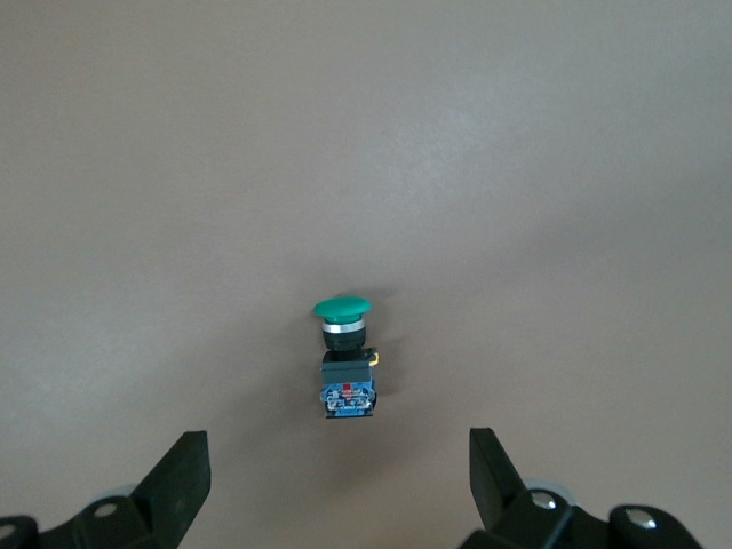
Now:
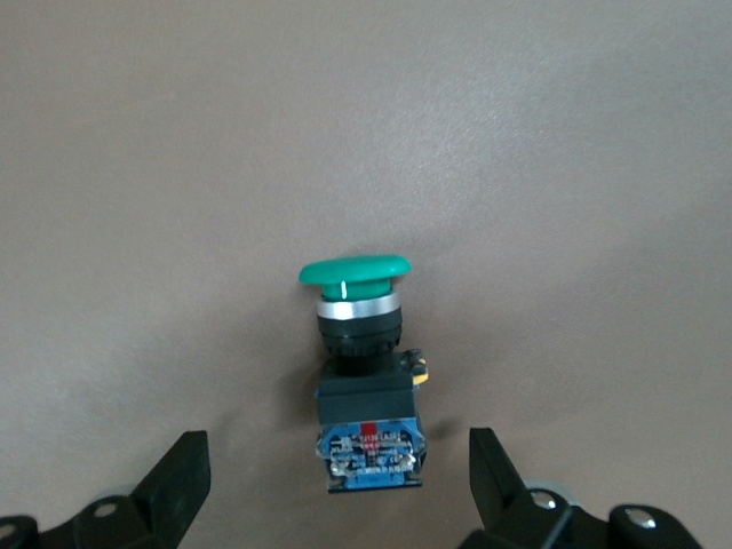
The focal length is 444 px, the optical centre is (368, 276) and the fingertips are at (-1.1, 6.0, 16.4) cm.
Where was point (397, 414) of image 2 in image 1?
[361, 380]
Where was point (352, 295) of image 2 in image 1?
[340, 321]
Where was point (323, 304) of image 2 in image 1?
[325, 325]
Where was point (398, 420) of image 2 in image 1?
[361, 383]
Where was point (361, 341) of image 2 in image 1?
[344, 344]
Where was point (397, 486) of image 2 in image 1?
[360, 416]
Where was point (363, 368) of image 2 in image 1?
[345, 357]
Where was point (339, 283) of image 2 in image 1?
[333, 316]
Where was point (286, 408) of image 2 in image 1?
[303, 377]
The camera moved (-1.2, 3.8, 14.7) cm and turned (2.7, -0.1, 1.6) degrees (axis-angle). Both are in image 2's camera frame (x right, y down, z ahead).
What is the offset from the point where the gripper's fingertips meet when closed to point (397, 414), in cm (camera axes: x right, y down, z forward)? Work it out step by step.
In image 1: (361, 380)
Lens distortion: small
With the camera's turn undone = (361, 380) rotated by (-2.7, 0.1, -1.6) degrees = (365, 402)
Disparity in x = 365 - 397 = -32 px
Pixels from centre = 365 - 368 = -3 px
Depth = (focal length * move right - pixels from centre * move ahead) / disparity = (444 * (-1.2) - (-3) * 14.7) / (-32) = (-532.8 - (-44.1)) / (-32) = -488.7 / (-32) = 15.3 cm
Right of the camera = (x - centre x) * depth / focal length = (397 - 368) * 15.3 / 444 = 1.0 cm
Down from the camera = (y - centre y) * depth / focal length = (414 - 276) * 15.3 / 444 = 4.8 cm
Offset = (right, down, depth) - fingertips = (1.0, 4.8, 15.3) - (-1.1, 6.0, 16.4) = (2.1, -1.2, -1.1) cm
Between the fingers? maybe
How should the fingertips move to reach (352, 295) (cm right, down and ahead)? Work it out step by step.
In image 1: (340, 321)
Lens distortion: small
With the camera's turn undone = (340, 321) rotated by (-2.7, 0.1, -1.6) degrees = (342, 343)
Disparity in y = 343 - 295 = 48 px
Pixels from centre = 343 - 276 = 67 px
Depth = (focal length * move down - pixels from centre * move ahead) / disparity = (444 * 3.8 - 67 * 14.7) / 48 = (1687.2 - 984.9) / 48 = 702.3 / 48 = 14.6 cm
Right of the camera = (x - centre x) * depth / focal length = (352 - 368) * 14.6 / 444 = -0.5 cm
Down from the camera = (y - centre y) * depth / focal length = (295 - 276) * 14.6 / 444 = 0.6 cm
Offset = (right, down, depth) - fingertips = (-0.5, 0.6, 14.6) - (-1.1, 6.0, 16.4) = (0.6, -5.4, -1.8) cm
Between the fingers? no
